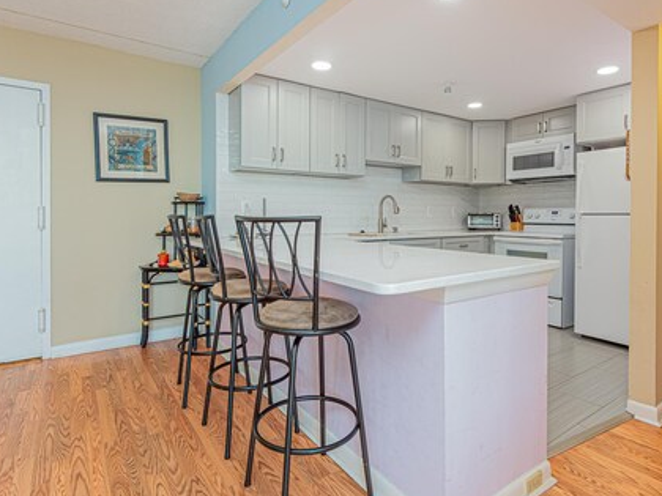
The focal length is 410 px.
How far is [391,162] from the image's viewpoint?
418 cm

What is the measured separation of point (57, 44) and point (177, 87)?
0.84 m

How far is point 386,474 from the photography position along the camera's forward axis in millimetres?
1593

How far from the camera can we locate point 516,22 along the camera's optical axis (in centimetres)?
224

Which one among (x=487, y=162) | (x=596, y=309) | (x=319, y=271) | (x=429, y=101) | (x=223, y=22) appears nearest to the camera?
(x=319, y=271)

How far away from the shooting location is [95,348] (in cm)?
339

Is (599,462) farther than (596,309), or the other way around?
(596,309)

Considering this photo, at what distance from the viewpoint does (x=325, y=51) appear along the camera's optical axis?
2788 mm

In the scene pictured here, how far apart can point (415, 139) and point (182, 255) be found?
8.68 feet

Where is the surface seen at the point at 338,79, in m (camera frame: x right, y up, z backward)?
(0.07, 1.46, -3.41)

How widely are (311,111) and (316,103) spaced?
9cm

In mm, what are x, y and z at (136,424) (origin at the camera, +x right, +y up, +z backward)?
(-972, -880, -2238)

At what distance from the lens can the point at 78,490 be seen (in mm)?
1753

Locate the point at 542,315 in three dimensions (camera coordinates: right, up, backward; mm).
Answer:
(866, -269, -1635)

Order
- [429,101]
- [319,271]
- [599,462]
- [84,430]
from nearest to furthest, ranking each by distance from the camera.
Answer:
[319,271]
[599,462]
[84,430]
[429,101]

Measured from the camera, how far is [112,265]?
134 inches

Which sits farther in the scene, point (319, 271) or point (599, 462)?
point (599, 462)

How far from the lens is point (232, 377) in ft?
6.23

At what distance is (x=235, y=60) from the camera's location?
111 inches

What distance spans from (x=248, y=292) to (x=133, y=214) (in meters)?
1.97

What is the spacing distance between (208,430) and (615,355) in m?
2.97

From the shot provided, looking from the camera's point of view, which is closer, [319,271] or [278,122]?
[319,271]

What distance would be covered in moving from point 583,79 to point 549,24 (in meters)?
1.26
